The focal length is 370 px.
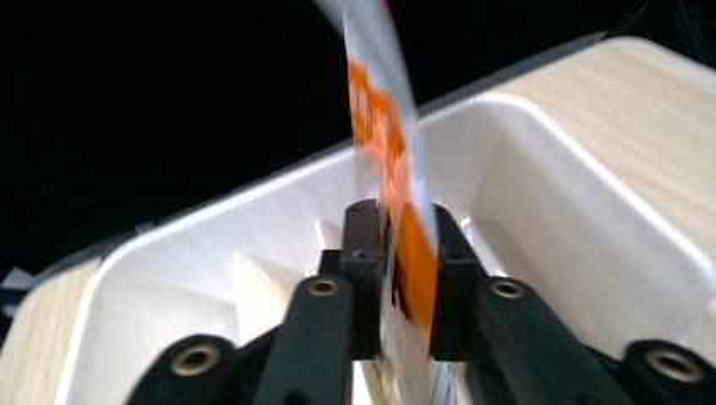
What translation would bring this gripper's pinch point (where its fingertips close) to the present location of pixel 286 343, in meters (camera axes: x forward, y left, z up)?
(-0.056, 0.020, -0.015)

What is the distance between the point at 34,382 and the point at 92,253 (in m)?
1.02

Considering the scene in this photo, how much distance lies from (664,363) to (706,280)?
0.08 meters

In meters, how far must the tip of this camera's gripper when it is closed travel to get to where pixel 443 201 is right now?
0.14

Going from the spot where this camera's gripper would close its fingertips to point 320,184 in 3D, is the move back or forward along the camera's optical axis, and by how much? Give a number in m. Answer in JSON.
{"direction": "forward", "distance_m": 0.083}

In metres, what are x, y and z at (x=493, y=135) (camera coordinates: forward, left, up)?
(0.203, -0.076, 0.037)

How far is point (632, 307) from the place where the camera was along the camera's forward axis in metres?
0.15

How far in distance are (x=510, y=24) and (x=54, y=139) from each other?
1169mm

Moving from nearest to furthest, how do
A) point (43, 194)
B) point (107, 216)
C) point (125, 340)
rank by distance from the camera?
point (125, 340) < point (43, 194) < point (107, 216)

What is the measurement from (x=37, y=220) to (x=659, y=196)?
4.296 feet

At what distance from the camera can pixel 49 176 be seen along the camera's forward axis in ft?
2.97

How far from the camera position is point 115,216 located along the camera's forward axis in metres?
1.05

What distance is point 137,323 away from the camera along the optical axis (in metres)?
0.19

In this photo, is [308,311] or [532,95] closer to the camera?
[308,311]

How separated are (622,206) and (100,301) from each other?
0.23 m

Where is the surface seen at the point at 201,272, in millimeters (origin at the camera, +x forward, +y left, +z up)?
(217, 92, -42)

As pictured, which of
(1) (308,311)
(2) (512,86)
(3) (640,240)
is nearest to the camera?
(1) (308,311)

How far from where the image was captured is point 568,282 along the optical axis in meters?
0.19

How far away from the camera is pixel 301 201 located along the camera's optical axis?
0.20m

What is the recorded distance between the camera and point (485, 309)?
6.6 centimetres

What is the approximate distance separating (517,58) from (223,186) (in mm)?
933

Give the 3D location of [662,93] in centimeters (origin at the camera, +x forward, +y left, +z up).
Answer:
(27.9, -23.4, 8.3)

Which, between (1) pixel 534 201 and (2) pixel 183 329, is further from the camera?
(2) pixel 183 329

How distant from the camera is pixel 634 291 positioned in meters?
0.15

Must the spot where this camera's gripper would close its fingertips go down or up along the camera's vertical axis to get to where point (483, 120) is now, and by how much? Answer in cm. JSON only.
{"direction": "up", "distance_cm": 5.1}

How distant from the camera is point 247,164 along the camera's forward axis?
1023 millimetres
